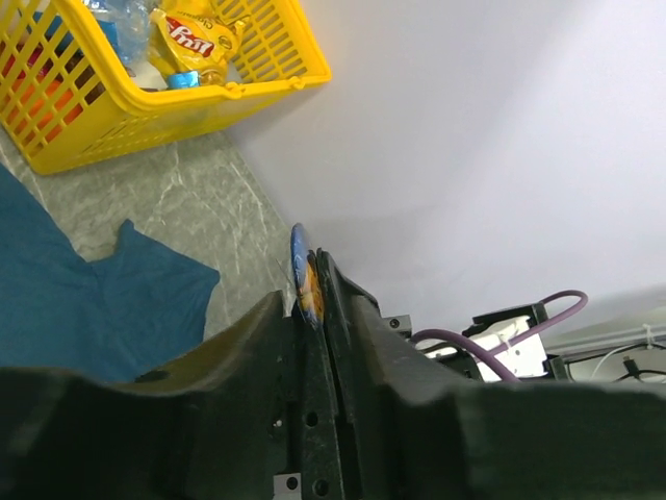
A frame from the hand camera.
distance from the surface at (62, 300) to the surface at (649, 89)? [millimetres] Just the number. 843
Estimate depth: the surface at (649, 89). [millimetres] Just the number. 594
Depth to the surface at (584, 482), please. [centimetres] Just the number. 2.9
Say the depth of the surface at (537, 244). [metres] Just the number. 0.757
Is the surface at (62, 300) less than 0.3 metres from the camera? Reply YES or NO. NO.
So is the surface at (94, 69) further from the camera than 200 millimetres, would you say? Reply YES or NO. YES.
